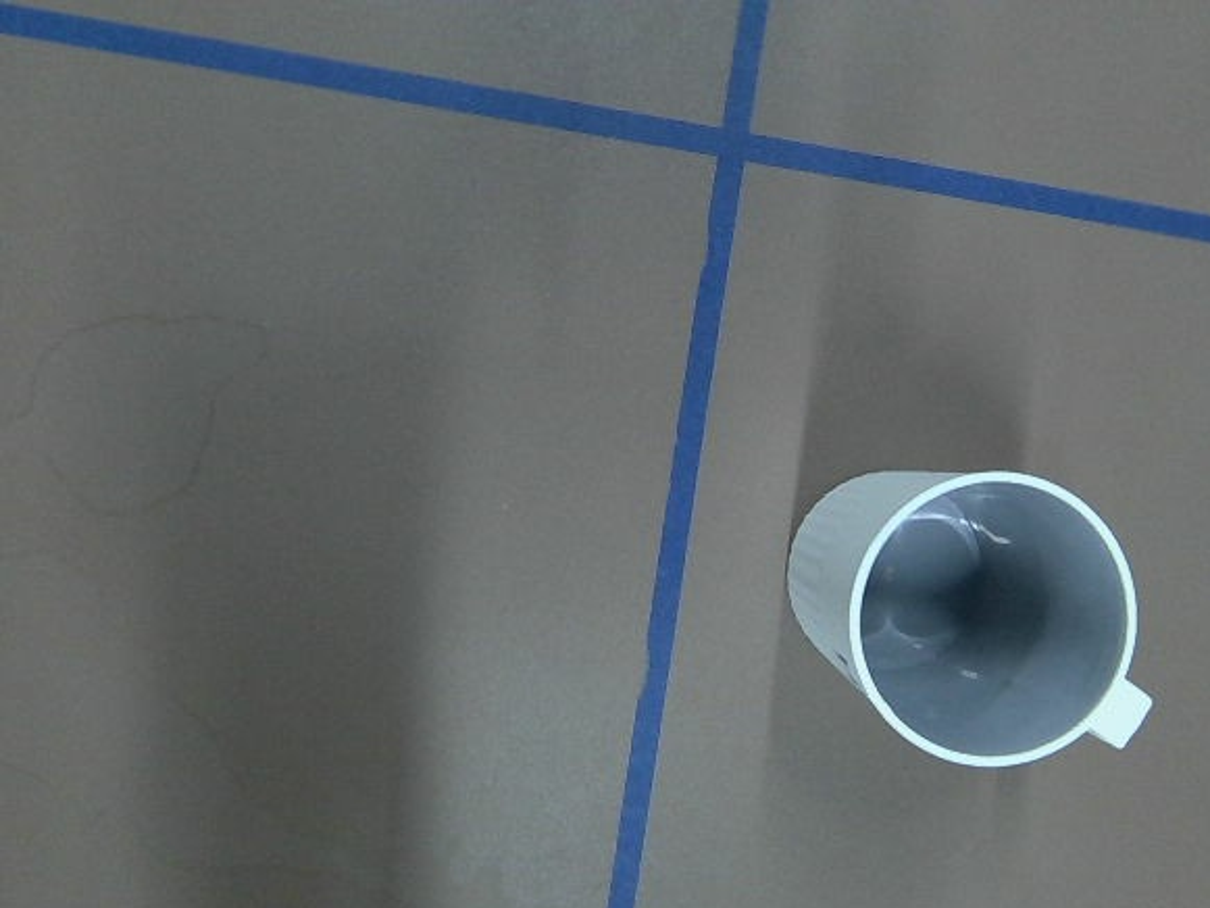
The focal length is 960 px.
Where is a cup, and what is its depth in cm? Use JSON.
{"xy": [979, 615], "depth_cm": 35.9}
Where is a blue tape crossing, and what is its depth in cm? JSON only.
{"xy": [725, 142], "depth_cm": 34.9}
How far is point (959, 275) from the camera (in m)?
0.36
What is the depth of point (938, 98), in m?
0.35
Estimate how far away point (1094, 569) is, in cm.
29.5
